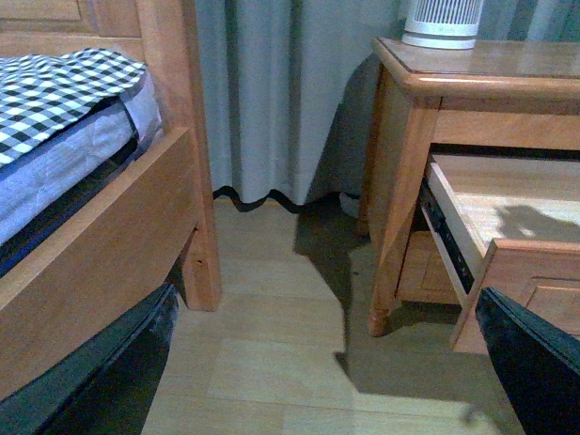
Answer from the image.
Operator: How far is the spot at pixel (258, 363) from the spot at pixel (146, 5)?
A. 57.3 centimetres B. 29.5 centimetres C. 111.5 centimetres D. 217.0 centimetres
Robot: A.
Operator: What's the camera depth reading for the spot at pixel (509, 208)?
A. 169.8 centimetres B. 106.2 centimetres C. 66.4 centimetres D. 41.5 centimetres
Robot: D.
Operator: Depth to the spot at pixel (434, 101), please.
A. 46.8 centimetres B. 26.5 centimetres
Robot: A.
